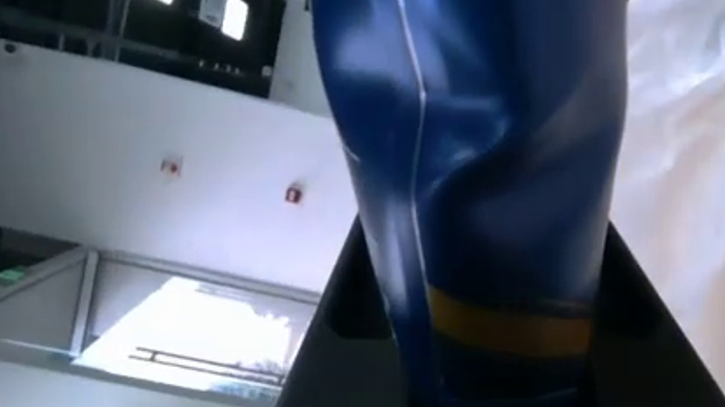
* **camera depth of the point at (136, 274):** 3.6 m
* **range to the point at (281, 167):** 3.5 m
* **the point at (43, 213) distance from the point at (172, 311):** 0.9 m
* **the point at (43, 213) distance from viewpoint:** 3.6 m
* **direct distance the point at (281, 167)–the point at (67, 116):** 1.2 m
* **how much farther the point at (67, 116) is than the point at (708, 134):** 3.2 m
